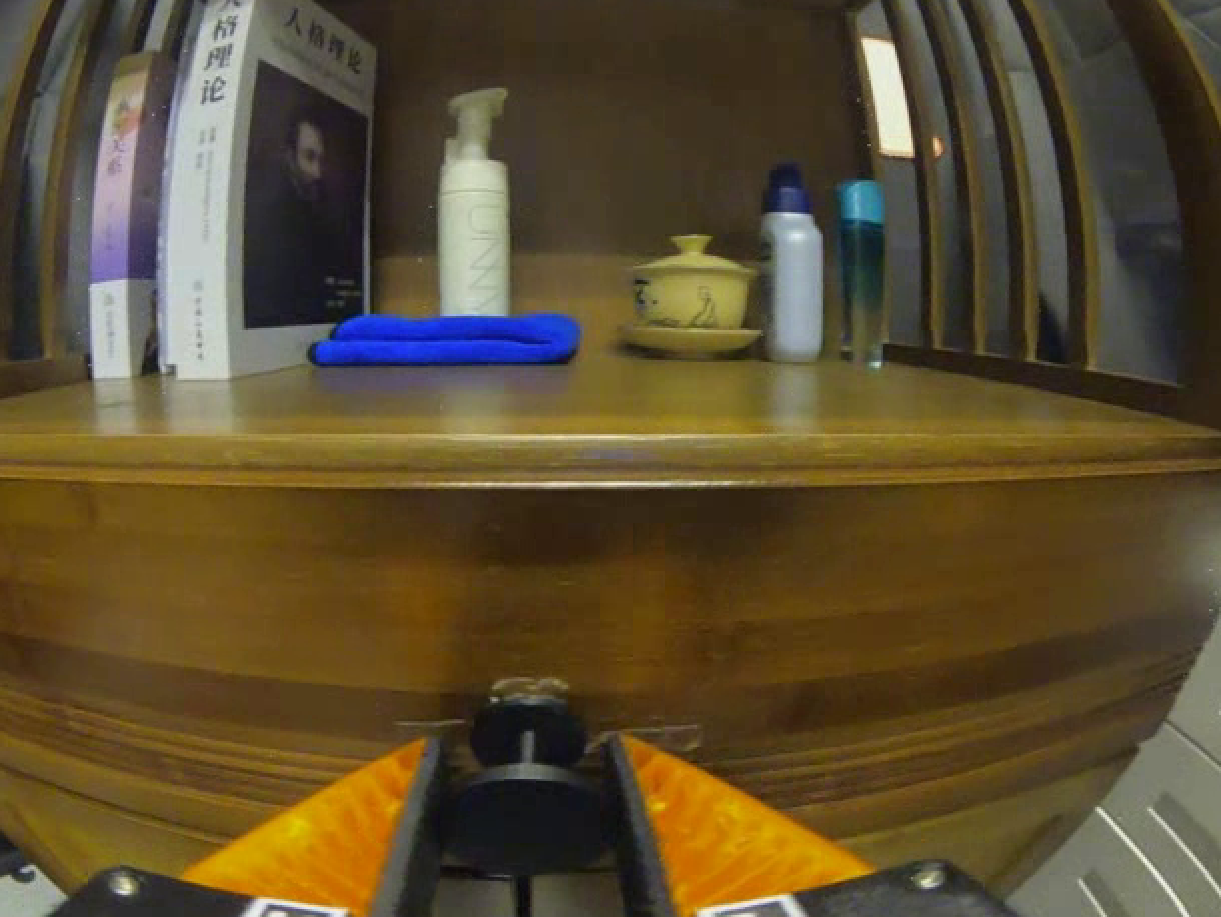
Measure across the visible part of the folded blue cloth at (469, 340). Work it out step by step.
Real size: about 14.1 cm
Edges: (317, 342), (579, 339)
Size in the image = sqrt((579 - 317)^2 + (342 - 339)^2) = 262 px
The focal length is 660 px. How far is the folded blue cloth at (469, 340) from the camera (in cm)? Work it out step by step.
Depth = focal length * real size / size in the image = 660 * 14.1 / 262 = 35.5 cm
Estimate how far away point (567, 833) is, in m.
0.113
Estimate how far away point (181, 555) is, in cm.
14.7
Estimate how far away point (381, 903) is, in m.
0.072
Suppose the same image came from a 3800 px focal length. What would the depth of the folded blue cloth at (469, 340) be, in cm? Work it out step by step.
Depth = focal length * real size / size in the image = 3800 * 14.1 / 262 = 204.5 cm
